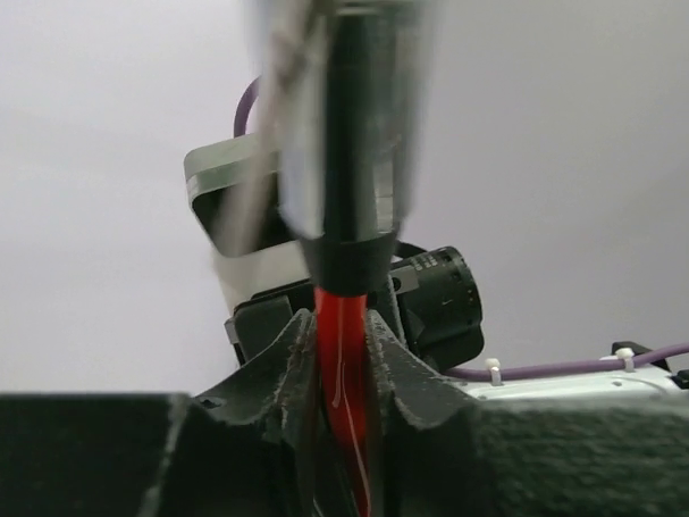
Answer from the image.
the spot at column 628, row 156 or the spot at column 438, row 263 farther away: spot at column 628, row 156
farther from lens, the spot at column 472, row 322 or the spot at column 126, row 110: spot at column 126, row 110
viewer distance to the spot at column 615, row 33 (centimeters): 66.4
